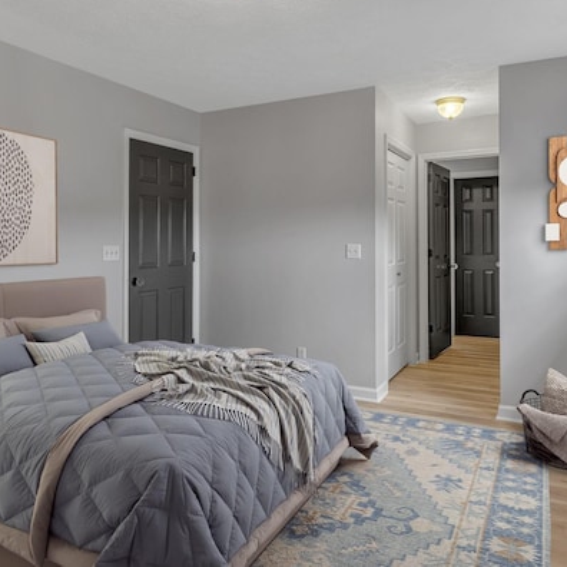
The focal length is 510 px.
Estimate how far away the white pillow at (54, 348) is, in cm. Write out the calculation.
Edge pixels: (29, 353), (88, 341)
Physical size ~ 33.3 cm
Apparent size = sqrt((88 - 29)**2 + (353 - 341)**2) = 60 px
Distance from the camera = focal length * physical size / apparent size = 510 * 33.3 / 60 = 283.1 cm
